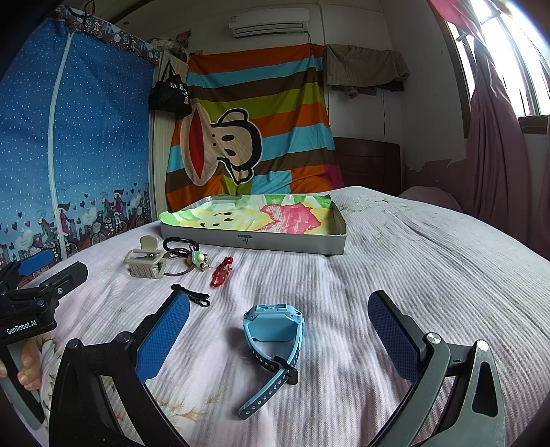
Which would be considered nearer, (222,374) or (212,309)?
(222,374)

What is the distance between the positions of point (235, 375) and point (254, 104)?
1851 mm

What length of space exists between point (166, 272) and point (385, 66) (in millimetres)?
2142

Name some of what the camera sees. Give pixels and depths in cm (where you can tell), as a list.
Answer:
- blue watch (273, 327): 17.8 cm
- red trinket (222, 273): 27.6 cm
- black strip (191, 294)
- hair tie (180, 246)
- box (254, 239): 33.6 cm

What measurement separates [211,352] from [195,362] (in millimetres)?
18

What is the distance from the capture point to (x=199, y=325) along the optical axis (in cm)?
18.8

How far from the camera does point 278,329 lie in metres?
0.18

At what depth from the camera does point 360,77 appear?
1.38 metres

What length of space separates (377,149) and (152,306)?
189.7 centimetres

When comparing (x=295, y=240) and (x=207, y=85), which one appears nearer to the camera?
(x=295, y=240)

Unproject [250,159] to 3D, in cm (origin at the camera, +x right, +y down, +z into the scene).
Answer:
(-20.3, -55.9, 155.9)

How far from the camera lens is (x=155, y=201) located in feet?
4.34

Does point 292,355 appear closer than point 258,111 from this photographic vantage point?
Yes

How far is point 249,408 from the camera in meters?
0.10

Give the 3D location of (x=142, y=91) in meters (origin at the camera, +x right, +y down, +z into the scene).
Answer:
(-0.845, -0.882, 0.905)

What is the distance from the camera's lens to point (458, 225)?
296 mm

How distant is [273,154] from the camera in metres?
1.54

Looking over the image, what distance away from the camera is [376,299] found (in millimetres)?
97
